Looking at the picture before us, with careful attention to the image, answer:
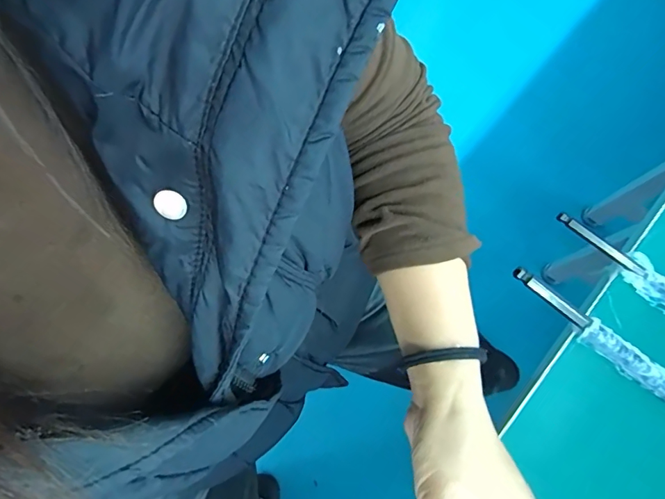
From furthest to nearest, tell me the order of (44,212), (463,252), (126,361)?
(463,252), (126,361), (44,212)

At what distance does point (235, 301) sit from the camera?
147 millimetres

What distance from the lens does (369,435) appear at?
39.75 inches

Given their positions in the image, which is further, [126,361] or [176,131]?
[126,361]

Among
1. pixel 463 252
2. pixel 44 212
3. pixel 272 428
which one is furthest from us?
pixel 272 428

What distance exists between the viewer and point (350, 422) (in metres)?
1.04

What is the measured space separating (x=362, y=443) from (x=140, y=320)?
0.92 metres

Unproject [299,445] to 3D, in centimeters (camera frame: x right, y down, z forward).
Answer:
(-7.4, 44.5, 102.6)

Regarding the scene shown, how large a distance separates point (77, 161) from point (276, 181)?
2.91 inches

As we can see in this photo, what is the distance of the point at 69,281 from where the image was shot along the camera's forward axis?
0.562 feet

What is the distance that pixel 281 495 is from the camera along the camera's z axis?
3.122 feet

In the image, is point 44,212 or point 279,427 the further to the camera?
point 279,427

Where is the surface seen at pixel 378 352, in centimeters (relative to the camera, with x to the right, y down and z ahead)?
(5.6, 12.6, 55.7)

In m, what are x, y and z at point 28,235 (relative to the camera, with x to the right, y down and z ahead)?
(-0.106, -0.005, 0.156)

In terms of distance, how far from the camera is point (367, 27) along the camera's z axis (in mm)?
115

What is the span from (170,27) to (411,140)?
0.21 metres

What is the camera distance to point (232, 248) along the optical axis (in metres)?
0.13

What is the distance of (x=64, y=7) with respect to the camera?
10.7 cm

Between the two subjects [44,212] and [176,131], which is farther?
[44,212]

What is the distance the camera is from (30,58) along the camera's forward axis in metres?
0.13

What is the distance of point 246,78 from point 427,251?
198 millimetres

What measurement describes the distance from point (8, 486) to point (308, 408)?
0.98 m

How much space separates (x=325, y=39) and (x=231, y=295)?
3.17 inches
